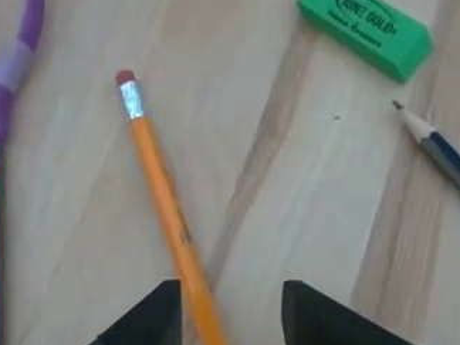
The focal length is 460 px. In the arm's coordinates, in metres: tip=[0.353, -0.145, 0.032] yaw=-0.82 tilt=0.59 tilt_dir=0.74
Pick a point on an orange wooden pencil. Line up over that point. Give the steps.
Orange wooden pencil: at (182, 253)
Going straight down, the gripper lands at: (224, 311)
Offset right in the picture ≈ -0.013 m
Offset up in the picture ≈ 0.018 m
Picture right, in the arm's axes = (cos(yaw), sin(yaw)) = (cos(-0.82), sin(-0.82)) = (0.682, -0.731)
Picture up, in the arm's axes = (-sin(yaw), cos(yaw)) = (0.731, 0.682)
Move = offset right · picture right + offset up · picture up = -0.013 · (0.682, -0.731) + 0.018 · (0.731, 0.682) = (0.004, 0.022) m
Target = tip + move = (0.353, -0.145) + (0.004, 0.022) = (0.357, -0.123) m
Distance to move = √(0.004² + 0.022²) = 0.022 m
Lined up already (within 0.02 m)? 0.022 ≥ 0.02, so no
